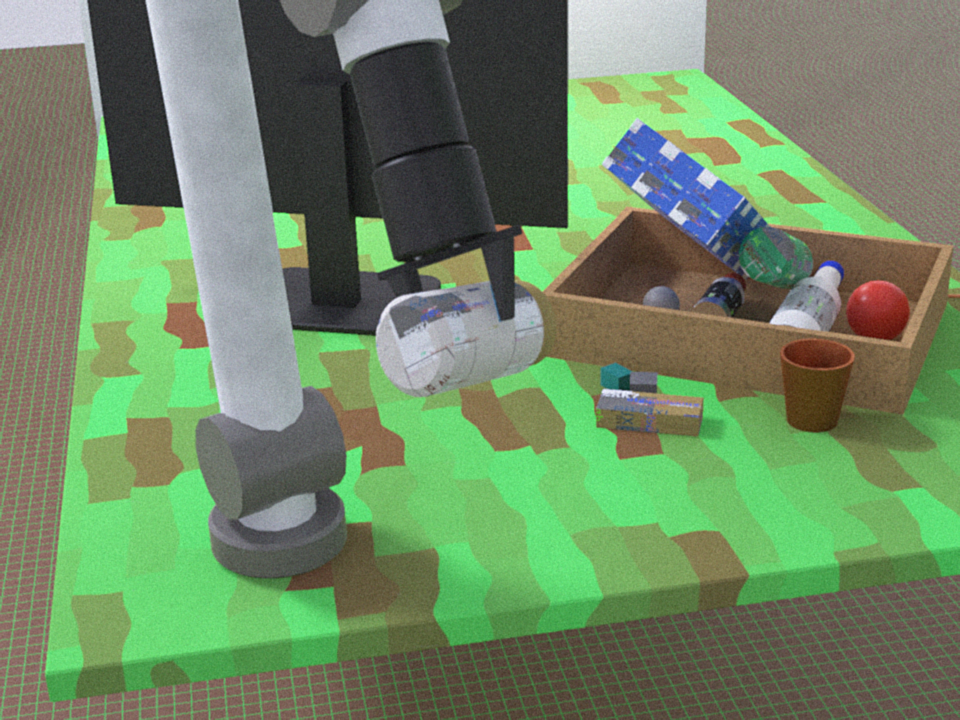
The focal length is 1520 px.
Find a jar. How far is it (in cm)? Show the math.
Position in the image: (775, 257)
Edge pixels: (764, 282), (787, 234)
Span in pixels = sqrt((787 - 764)^2 + (282 - 234)^2) = 53 px
Real span ≈ 5.7 cm
Distance = focal length * real span / span in pixels = 1520 * 5.7 / 53 = 163.5 cm
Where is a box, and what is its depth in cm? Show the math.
Position in the image: (650, 412)
Edge pixels: (596, 408), (702, 417)
Span in pixels = sqrt((702 - 596)^2 + (417 - 408)^2) = 106 px
Real span ≈ 10.6 cm
Distance = focal length * real span / span in pixels = 1520 * 10.6 / 106 = 152.0 cm
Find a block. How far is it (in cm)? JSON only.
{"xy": [615, 377], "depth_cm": 160.5}
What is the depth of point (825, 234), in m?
1.811
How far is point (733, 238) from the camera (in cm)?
168.8
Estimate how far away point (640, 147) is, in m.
1.677
